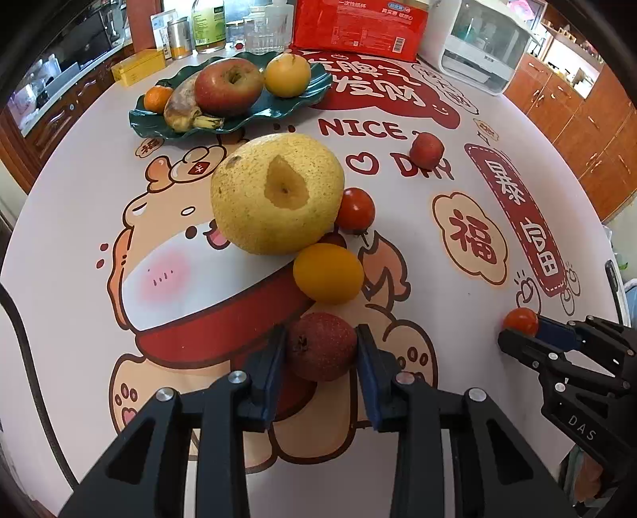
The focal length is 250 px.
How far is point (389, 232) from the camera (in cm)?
16.5
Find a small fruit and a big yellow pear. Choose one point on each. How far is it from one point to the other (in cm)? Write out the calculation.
Small fruit: at (321, 346), depth ≈ 10.2 cm
Big yellow pear: at (277, 193), depth ≈ 11.2 cm
Offset across the image ≈ 7.2 cm
Depth offset = 11.2 − 10.2 = 1.0 cm
Total distance = √(offset across the image² + depth offset²) = √(7.2² + 1.0²) = 7.3 cm
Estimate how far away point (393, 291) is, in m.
0.147
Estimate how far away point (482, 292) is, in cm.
15.4
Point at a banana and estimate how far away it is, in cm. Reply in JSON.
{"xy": [181, 106], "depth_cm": 16.0}
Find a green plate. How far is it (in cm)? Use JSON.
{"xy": [235, 120], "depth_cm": 19.1}
